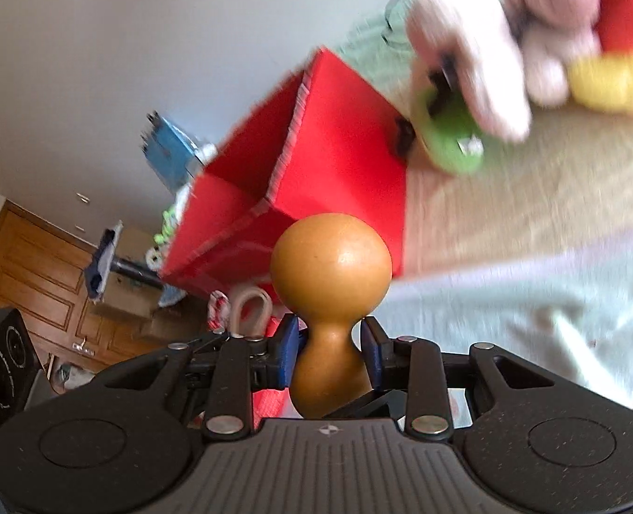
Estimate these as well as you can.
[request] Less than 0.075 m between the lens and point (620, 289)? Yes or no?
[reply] no
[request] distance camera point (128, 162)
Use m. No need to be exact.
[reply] 1.25
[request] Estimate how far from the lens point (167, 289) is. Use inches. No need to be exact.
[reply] 42
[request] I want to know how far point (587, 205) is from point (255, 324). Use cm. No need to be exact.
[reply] 31
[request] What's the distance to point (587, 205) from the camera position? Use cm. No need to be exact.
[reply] 18
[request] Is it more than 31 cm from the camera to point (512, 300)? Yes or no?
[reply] no
